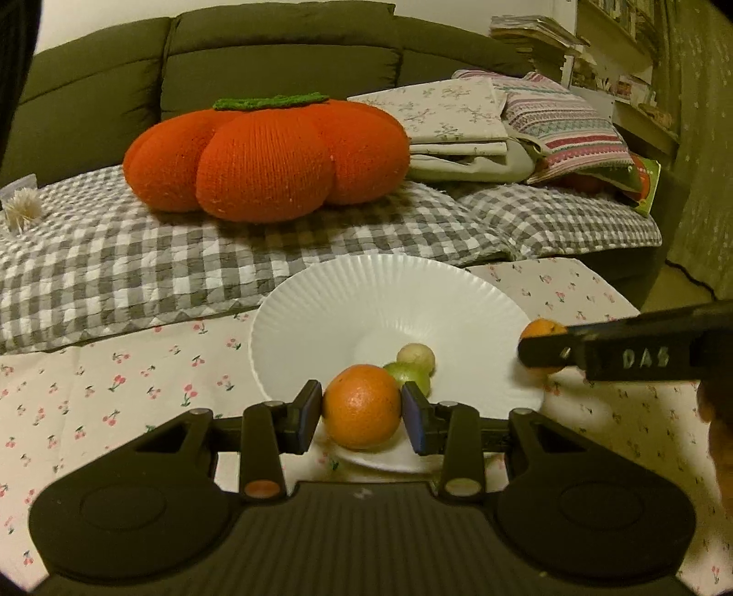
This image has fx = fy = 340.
> So how far away from us is the grey checked quilt near (184, 257) in this picture in cm? Round it.
28
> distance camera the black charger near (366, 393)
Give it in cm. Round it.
not in the image
> Say whether the white ribbed plate near (367, 298) is located less than 70 cm from the camera that shot this. Write 1 for yes and 0 for no.
1
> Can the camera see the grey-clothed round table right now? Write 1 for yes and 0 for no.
0
